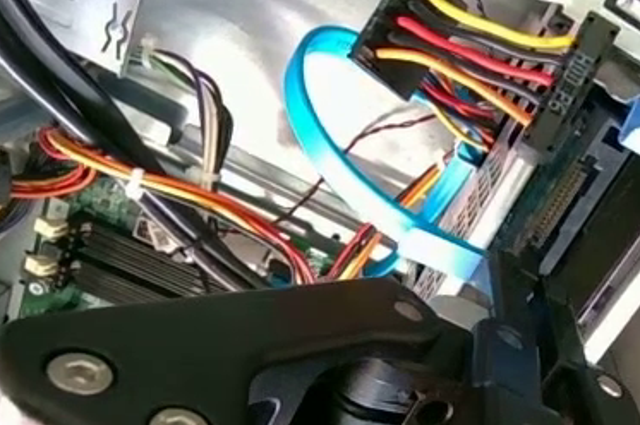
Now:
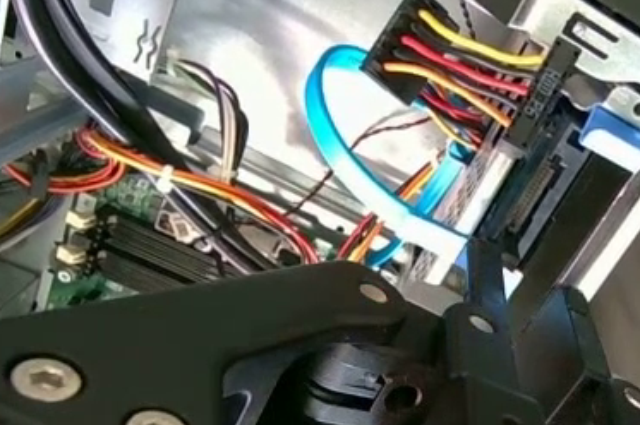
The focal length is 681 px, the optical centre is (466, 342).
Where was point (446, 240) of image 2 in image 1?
[457, 254]
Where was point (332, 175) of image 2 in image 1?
[324, 178]
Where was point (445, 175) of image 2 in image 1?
[452, 179]
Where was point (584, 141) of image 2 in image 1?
[624, 140]
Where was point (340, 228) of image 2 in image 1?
[337, 236]
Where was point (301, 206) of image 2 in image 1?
[293, 212]
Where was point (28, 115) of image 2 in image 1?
out of view
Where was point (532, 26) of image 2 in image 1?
out of view
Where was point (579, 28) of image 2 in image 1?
out of view
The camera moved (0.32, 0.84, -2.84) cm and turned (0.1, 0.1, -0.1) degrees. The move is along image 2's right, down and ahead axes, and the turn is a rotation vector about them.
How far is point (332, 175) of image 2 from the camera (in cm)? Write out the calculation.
Same point in image 1: (324, 178)
Lens distortion: small
With the camera's turn undone = (324, 178) rotated by (-0.1, -0.1, 0.1) degrees = (323, 179)
Parallax in x = 323 - 332 = -9 px, too small to triangulate
Depth by eye ~ 33.5 cm
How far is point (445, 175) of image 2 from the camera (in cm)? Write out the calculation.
Same point in image 1: (452, 179)
Lens distortion: small
With the camera's turn undone = (452, 179) rotated by (-0.1, -0.1, 0.1) degrees = (451, 180)
Parallax in x = 451 - 445 = 6 px, too small to triangulate
Depth by eye ~ 25.0 cm
